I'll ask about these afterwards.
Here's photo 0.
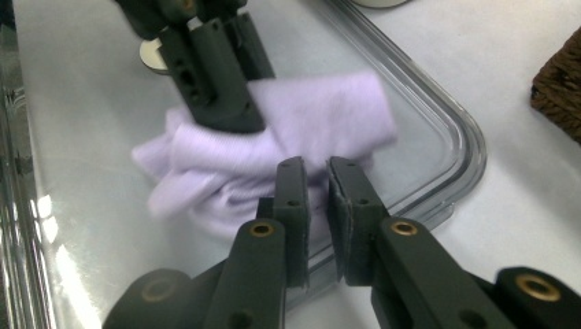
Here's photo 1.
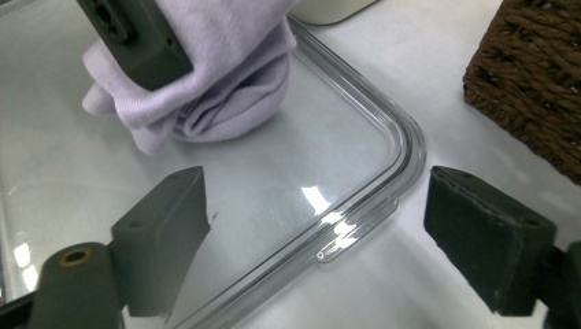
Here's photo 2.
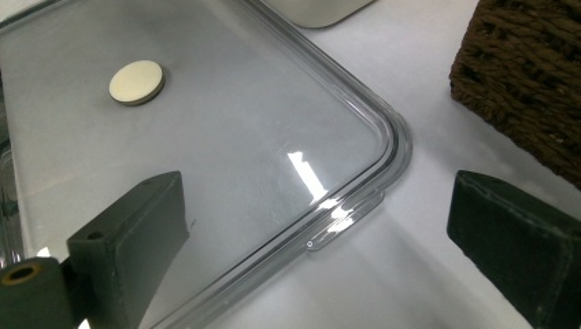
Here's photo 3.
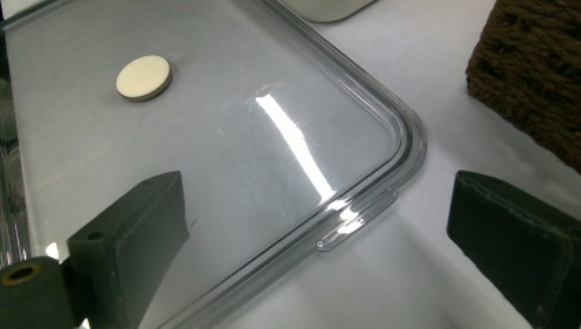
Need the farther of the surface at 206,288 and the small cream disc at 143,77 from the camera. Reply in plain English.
Comparing how far the surface at 206,288 and the small cream disc at 143,77 are from the camera, the farther is the small cream disc at 143,77.
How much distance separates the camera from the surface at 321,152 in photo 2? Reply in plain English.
The range from the camera to the surface at 321,152 in photo 2 is 150 mm.
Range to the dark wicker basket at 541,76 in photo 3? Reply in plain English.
The photo places the dark wicker basket at 541,76 in photo 3 at a depth of 116 mm.
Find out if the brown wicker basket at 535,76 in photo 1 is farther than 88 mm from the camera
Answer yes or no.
yes
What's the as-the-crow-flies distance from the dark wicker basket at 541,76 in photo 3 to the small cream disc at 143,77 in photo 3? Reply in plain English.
Taking depth into account, the dark wicker basket at 541,76 in photo 3 and the small cream disc at 143,77 in photo 3 are 204 mm apart.
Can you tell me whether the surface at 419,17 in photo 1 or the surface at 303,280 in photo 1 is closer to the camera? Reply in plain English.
Between the surface at 419,17 in photo 1 and the surface at 303,280 in photo 1, the one more in the foreground is the surface at 303,280 in photo 1.
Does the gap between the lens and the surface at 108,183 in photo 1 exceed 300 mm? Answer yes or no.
no
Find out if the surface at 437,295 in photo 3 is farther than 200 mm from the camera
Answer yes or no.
no
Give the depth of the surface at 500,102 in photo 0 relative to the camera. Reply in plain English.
The range from the camera to the surface at 500,102 in photo 0 is 141 mm.
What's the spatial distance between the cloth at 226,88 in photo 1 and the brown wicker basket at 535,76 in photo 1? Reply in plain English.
Straight-line distance, the cloth at 226,88 in photo 1 to the brown wicker basket at 535,76 in photo 1: 123 mm.
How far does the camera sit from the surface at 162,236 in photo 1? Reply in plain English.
The surface at 162,236 in photo 1 appears at a camera distance of 68 mm.
